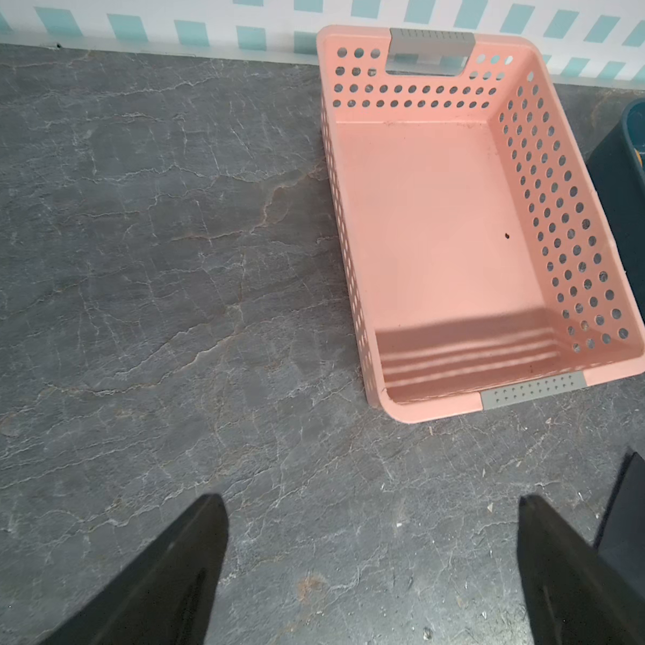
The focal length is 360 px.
Do you know how far the fingertips are from the pink basket at [497, 316] (meters)? Answer in JSON.
Answer:
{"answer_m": 0.278}
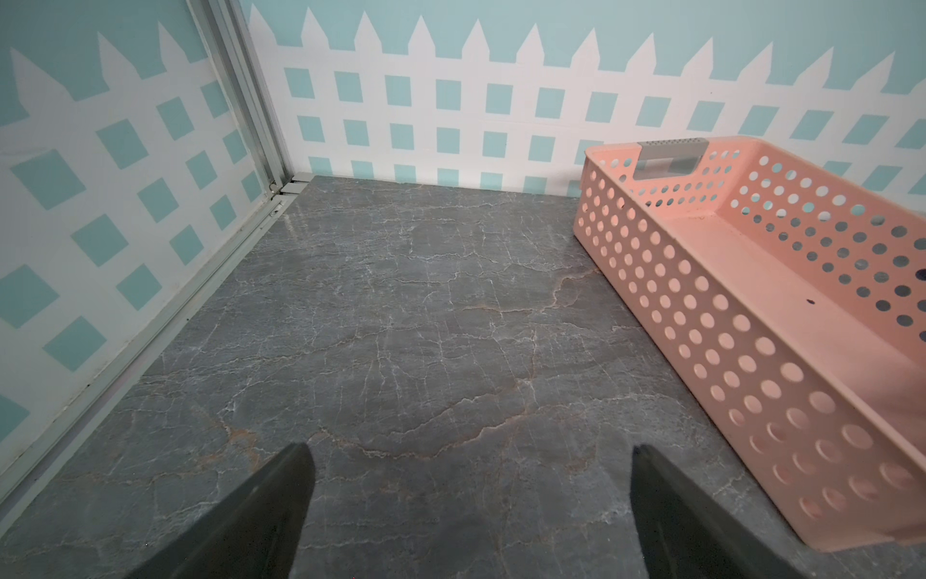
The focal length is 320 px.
Do you know how far the fingertips are from the basket at [763, 266] (meters)? Answer in JSON.
Answer:
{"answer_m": 0.378}
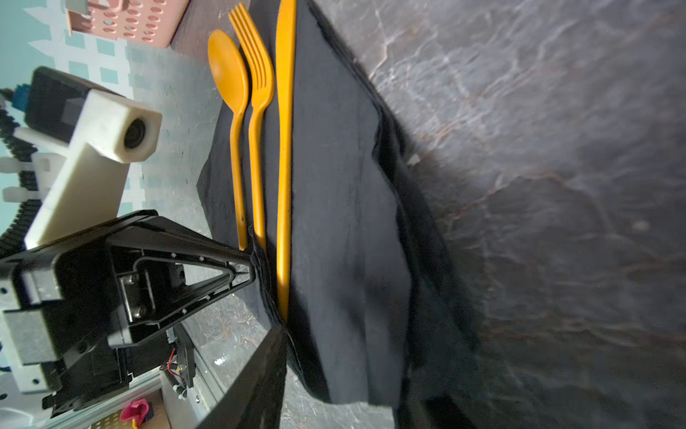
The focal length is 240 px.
Do you know how far the fingertips are from the fork at [241, 21] (meters)? Answer in JSON.
Answer:
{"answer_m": 0.164}
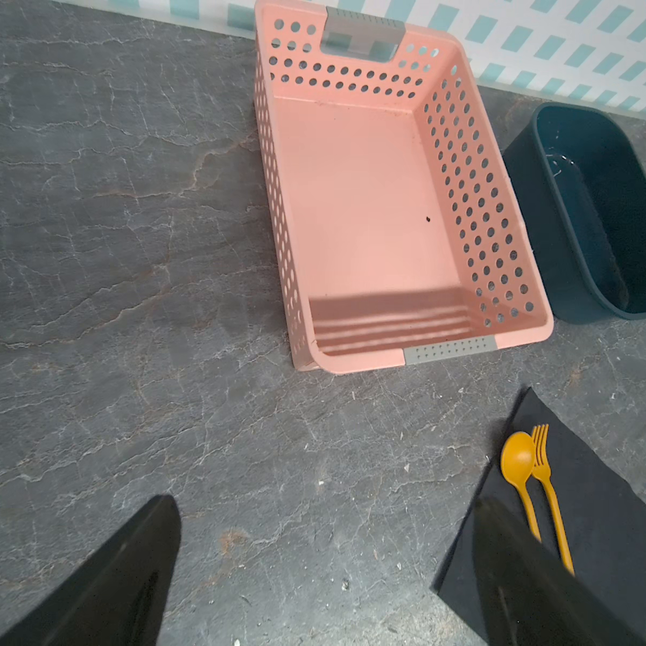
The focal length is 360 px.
Do you know how far the fingertips are from the fork at [540, 469] (meters)? Answer in JSON.
Answer:
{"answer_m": 0.335}
